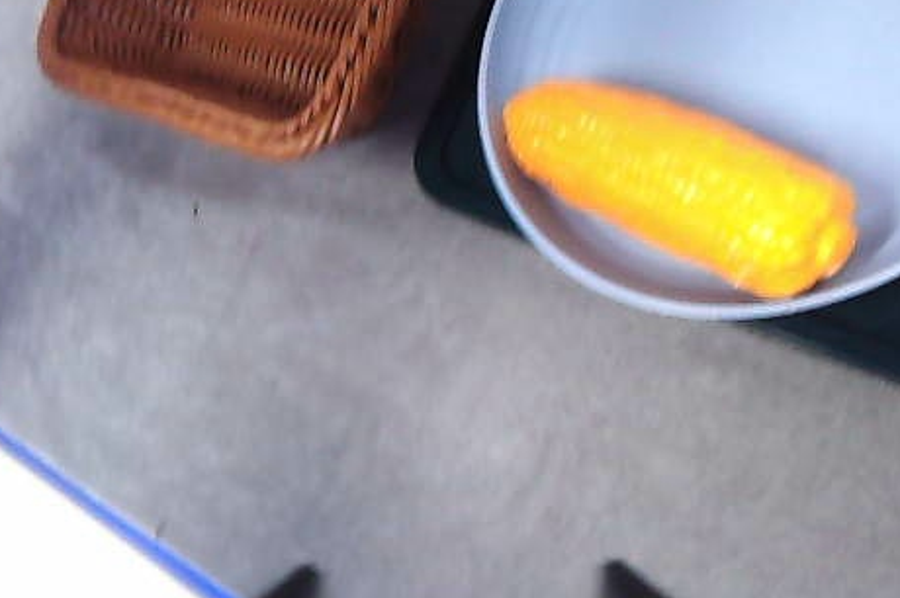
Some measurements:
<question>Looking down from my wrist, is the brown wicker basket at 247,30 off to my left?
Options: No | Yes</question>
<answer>Yes</answer>
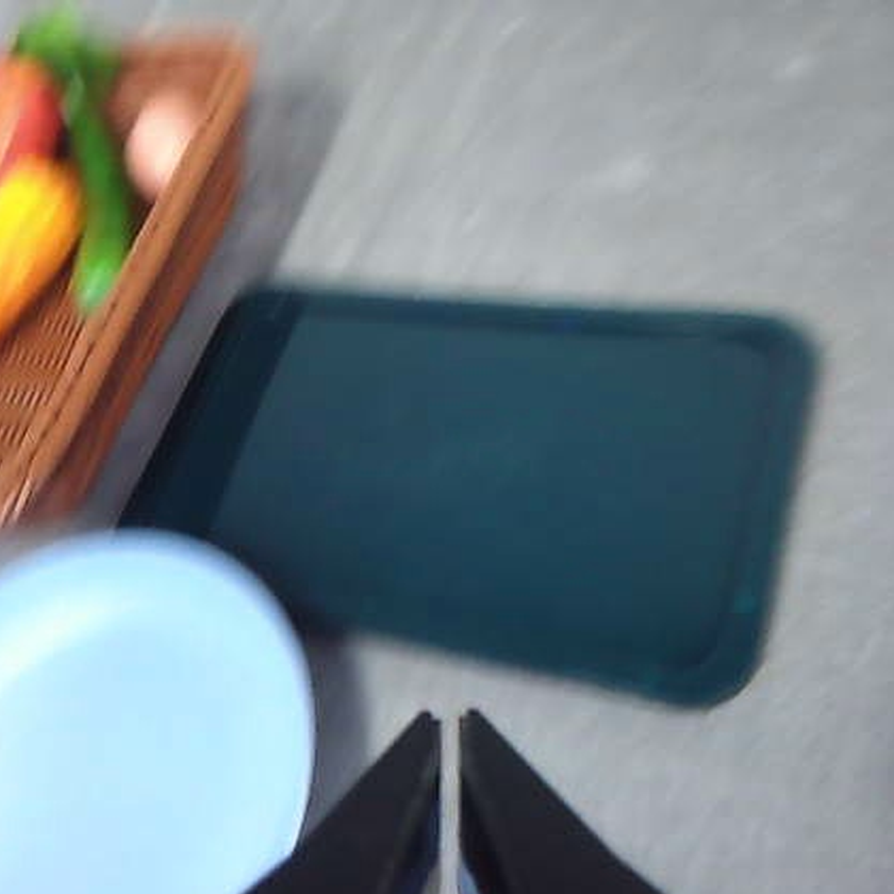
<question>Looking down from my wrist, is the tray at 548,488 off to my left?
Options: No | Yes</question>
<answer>No</answer>
